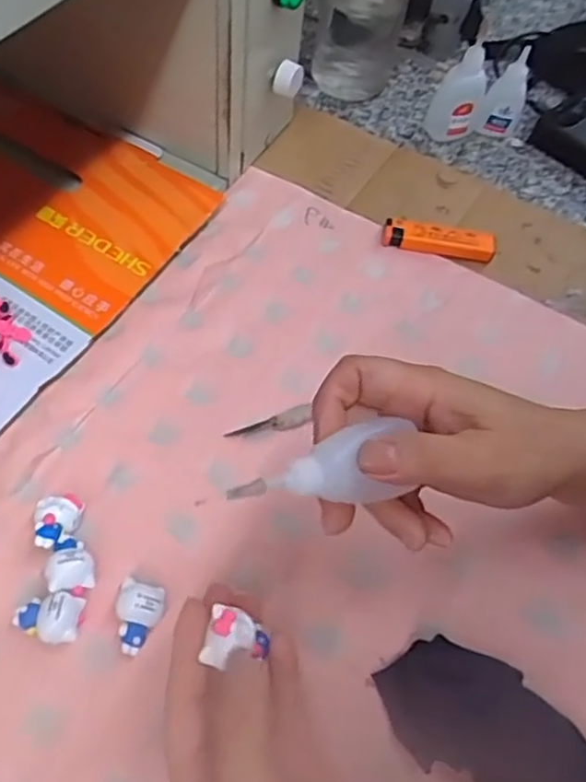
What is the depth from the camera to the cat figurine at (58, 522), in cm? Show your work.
Opposite edges: (52, 495), (52, 550)
Real span across the line of sight ≈ 3.1 cm
Span in the image = 550 - 495 = 55 px
Focal length ≈ 670 px
Distance from the camera = focal length × real span / span in the image = 670 × 3.1 / 55 = 37.8 cm
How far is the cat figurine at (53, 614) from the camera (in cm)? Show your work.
Opposite edges: (12, 618), (82, 618)
Real span across the line of sight ≈ 3.6 cm
Span in the image = 82 - 12 = 70 px
Distance from the camera = focal length × real span / span in the image = 670 × 3.6 / 70 = 34.5 cm
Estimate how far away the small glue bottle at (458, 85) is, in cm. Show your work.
Opposite edges: (481, 42), (439, 142)
Real span across the line of sight ≈ 9.2 cm
Span in the image = √((481 - 439)² + (142 - 42)²) = 108 px
Distance from the camera = focal length × real span / span in the image = 670 × 9.2 / 108 = 57.1 cm
